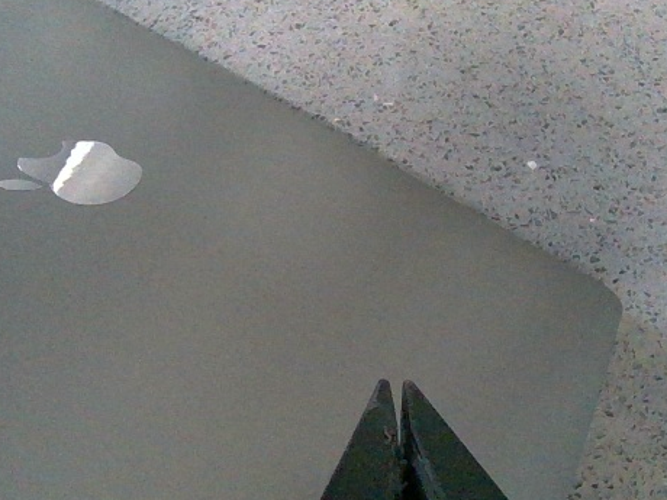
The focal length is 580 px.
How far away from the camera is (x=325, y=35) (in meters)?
0.274

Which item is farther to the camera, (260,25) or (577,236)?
(260,25)

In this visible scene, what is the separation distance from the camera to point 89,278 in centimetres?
22.3

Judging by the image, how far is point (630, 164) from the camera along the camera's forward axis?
23.4cm

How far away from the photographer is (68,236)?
0.761 ft

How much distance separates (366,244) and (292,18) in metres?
0.128

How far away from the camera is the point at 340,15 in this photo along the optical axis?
27.8 cm

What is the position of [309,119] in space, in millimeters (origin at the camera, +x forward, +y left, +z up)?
(249, 10, 56)

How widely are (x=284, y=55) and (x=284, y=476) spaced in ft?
0.606

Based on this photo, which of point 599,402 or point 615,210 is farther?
point 615,210

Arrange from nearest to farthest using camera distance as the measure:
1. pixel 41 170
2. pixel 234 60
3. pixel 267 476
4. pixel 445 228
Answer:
pixel 267 476 < pixel 445 228 < pixel 41 170 < pixel 234 60

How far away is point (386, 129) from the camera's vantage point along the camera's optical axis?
0.822ft

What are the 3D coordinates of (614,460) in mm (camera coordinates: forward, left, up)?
(192, -95, -71)

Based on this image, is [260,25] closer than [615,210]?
No

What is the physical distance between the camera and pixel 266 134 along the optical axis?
0.245 metres

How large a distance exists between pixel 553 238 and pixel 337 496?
18.0cm

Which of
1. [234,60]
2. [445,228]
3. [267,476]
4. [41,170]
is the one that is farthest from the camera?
[234,60]

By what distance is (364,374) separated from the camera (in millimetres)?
201

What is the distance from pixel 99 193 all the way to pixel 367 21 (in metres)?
0.146

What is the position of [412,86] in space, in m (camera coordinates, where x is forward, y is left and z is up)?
(0.258, -0.035, 0.073)

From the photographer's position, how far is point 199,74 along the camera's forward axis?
0.862 ft

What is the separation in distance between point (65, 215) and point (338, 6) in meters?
0.158

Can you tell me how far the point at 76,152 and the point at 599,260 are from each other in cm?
21.9
